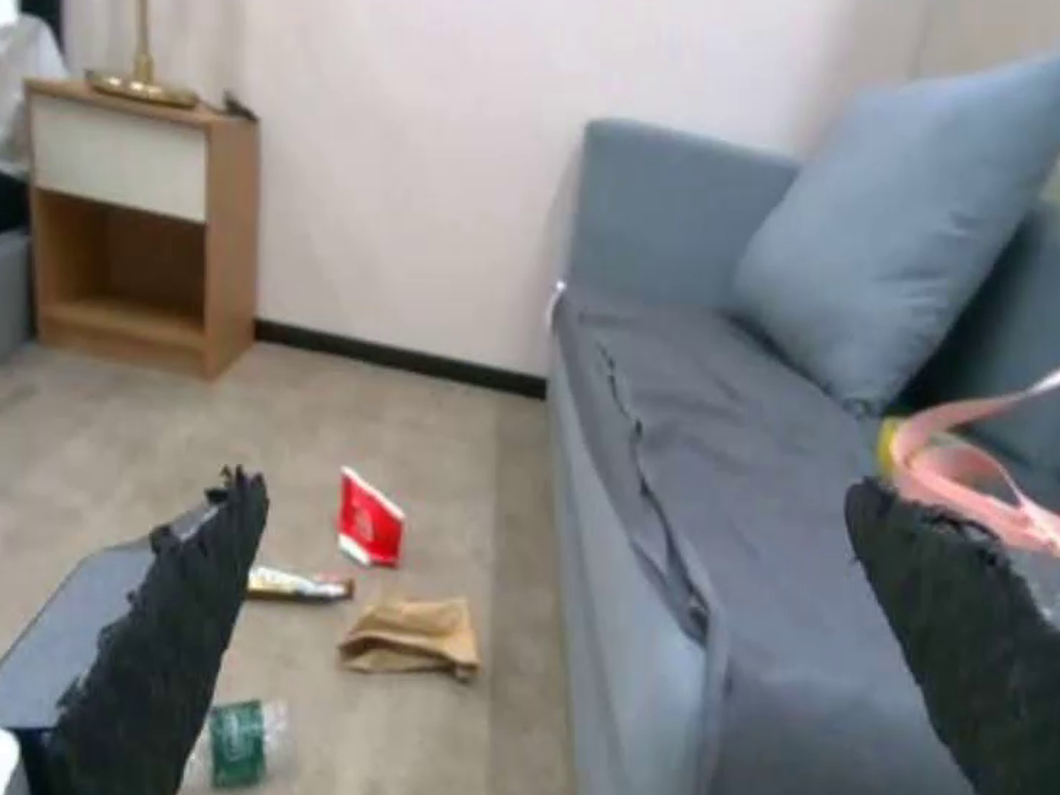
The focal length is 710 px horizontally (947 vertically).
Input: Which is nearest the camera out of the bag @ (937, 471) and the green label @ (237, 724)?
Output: The green label is the nearer one.
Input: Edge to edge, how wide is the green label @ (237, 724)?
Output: Maybe 5.2 cm.
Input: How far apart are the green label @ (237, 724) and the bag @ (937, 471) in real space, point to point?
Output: The distance is about 85.3 cm.
